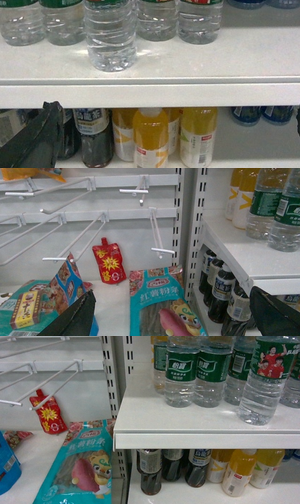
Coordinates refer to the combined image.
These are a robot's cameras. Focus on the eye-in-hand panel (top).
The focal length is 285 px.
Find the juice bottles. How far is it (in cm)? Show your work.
Location: (151, 144)
Opposite edges: (135, 146), (168, 146)
Span in the image = 168 - 135 = 33 px
Real span ≈ 6.0 cm
Distance = focal length · real span / span in the image = 285 · 6.0 / 33 = 51.8 cm
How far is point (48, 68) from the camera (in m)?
0.366
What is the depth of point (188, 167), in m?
0.571
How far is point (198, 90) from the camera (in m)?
0.344
